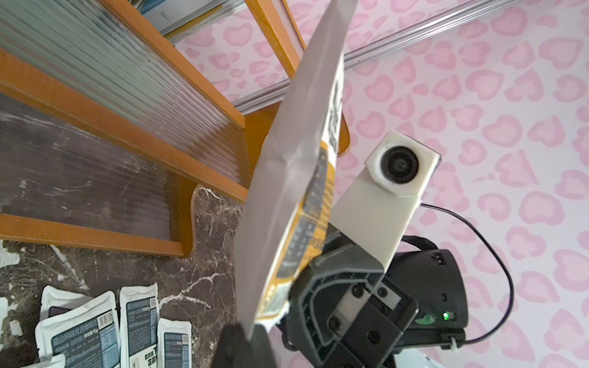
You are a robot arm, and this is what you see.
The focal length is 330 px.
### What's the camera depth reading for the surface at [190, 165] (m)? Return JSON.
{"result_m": 0.324}

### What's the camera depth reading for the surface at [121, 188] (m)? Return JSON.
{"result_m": 0.422}

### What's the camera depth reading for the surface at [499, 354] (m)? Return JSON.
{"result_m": 0.726}

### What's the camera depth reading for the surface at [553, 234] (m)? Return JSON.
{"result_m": 0.729}

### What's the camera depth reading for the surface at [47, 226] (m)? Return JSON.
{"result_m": 0.293}

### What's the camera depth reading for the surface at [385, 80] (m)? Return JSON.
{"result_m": 0.868}

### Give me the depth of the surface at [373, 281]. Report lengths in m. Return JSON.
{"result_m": 0.200}

